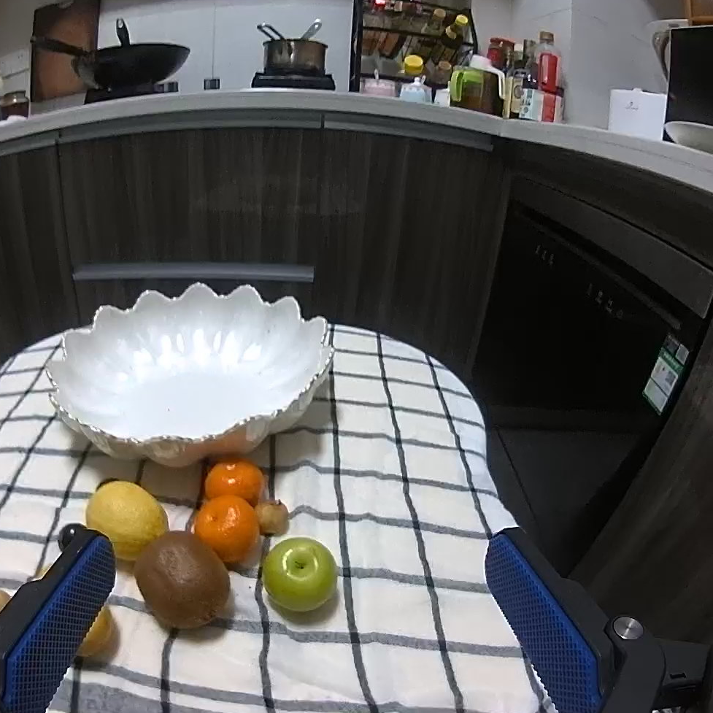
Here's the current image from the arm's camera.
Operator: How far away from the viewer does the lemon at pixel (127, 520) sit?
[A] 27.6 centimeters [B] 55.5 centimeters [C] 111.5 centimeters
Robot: A
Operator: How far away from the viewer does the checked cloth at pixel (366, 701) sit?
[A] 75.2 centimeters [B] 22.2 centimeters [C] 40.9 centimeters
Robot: B
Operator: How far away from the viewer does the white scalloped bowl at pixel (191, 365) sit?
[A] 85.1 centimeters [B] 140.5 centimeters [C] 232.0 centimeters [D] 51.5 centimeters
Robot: D
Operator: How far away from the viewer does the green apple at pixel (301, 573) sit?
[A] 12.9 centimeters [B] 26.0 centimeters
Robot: B
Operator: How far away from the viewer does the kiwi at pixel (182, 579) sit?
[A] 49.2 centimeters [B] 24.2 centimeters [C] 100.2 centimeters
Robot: B
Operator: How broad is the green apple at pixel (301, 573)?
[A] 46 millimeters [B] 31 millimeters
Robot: A
